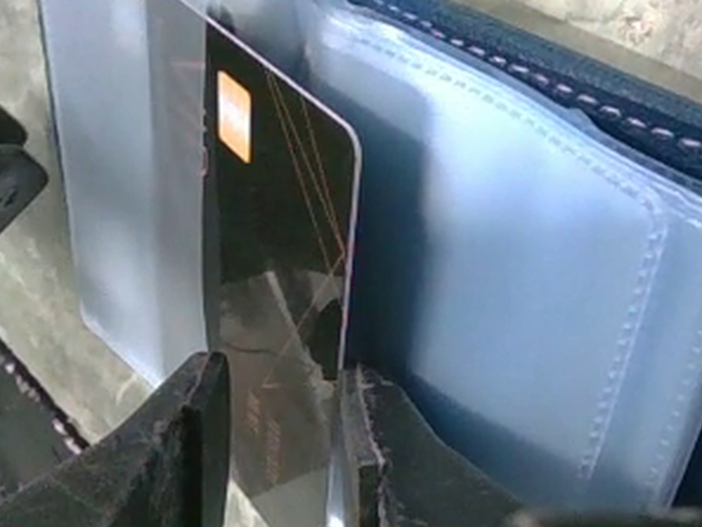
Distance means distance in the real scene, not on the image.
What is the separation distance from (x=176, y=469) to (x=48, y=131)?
14.1 centimetres

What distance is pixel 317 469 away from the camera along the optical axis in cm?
16.0

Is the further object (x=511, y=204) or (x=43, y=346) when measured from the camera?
(x=43, y=346)

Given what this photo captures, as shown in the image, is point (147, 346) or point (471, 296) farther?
point (147, 346)

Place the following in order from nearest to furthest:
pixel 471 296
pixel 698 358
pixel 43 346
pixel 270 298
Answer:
pixel 698 358 < pixel 471 296 < pixel 270 298 < pixel 43 346

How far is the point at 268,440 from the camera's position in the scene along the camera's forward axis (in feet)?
0.556

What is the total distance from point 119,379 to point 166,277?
0.078m

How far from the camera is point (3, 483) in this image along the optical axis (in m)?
0.359

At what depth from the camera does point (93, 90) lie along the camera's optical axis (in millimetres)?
183

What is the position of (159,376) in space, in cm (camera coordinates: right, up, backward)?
(-3.9, -2.3, -20.6)

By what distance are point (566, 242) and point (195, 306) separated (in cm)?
8.4

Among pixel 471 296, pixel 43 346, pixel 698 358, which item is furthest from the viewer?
pixel 43 346

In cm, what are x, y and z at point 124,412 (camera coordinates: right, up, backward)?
(-5.7, -3.7, -25.7)

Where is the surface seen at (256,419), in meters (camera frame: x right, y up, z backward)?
(-0.016, -0.026, -0.170)

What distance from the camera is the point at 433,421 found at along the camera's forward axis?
13.7 cm

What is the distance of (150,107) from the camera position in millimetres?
166

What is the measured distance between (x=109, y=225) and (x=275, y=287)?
0.198ft

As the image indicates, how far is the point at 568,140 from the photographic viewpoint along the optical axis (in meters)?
0.106

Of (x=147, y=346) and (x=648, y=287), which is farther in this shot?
(x=147, y=346)

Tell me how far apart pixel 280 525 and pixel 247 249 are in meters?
0.054

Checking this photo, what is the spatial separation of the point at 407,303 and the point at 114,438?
0.138 feet

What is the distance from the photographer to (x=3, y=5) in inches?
8.88

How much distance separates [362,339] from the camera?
14.3 centimetres
